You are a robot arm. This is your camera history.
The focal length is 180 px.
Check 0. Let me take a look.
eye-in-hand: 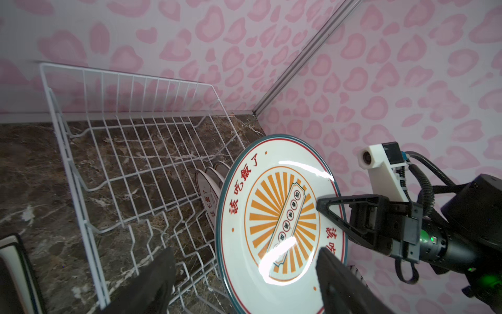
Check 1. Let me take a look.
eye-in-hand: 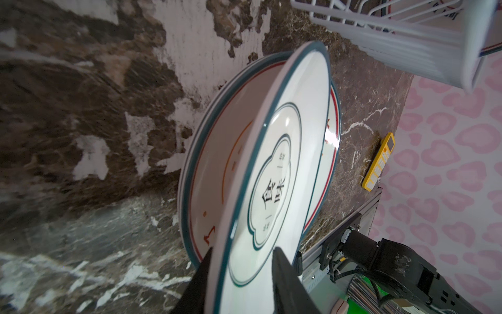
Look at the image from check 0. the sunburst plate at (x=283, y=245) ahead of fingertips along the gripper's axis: 8cm
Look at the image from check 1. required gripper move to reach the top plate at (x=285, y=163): 3cm to the right / 2cm up / 5cm forward
